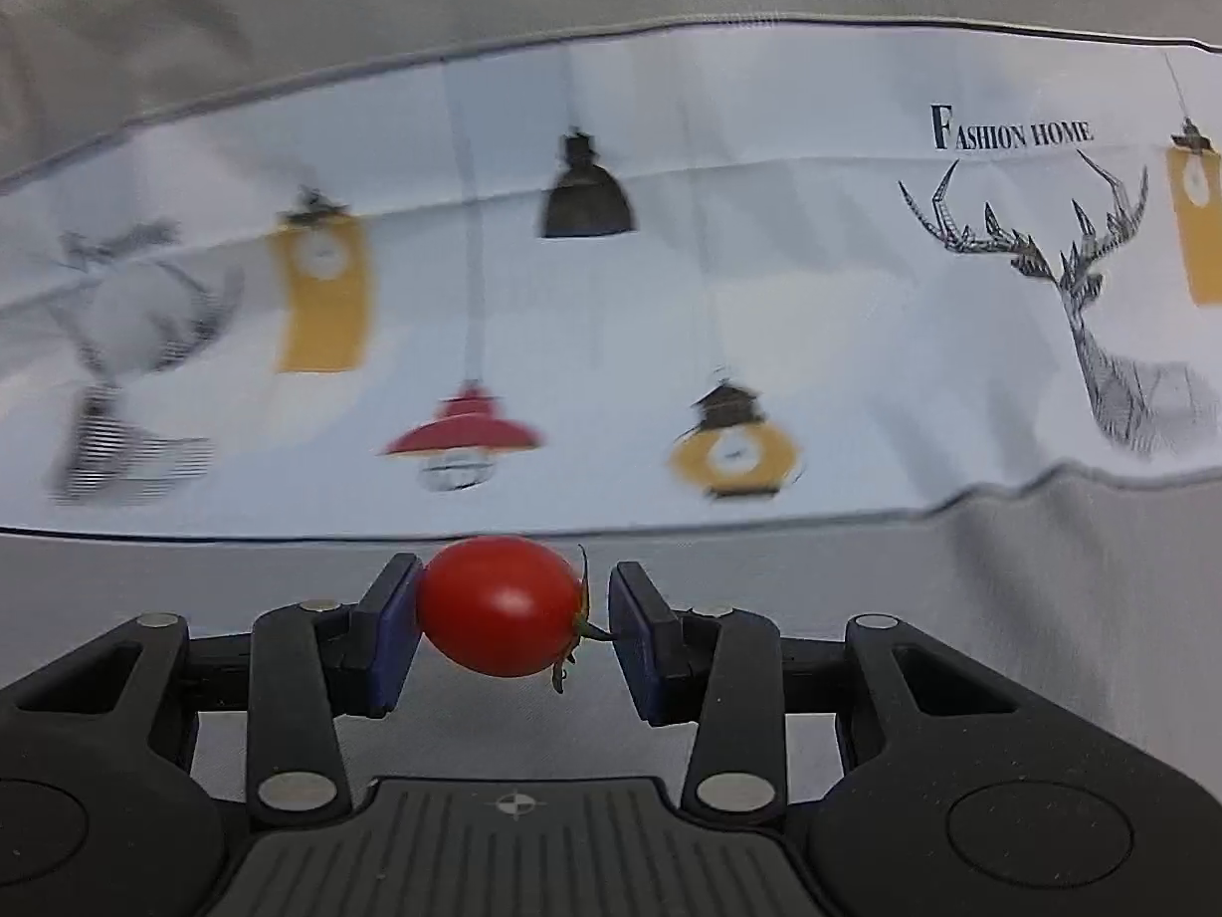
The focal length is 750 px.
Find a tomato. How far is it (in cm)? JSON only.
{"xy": [501, 607], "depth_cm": 12.9}
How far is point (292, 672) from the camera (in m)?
0.080
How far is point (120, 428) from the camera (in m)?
0.410
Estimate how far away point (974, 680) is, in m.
0.071
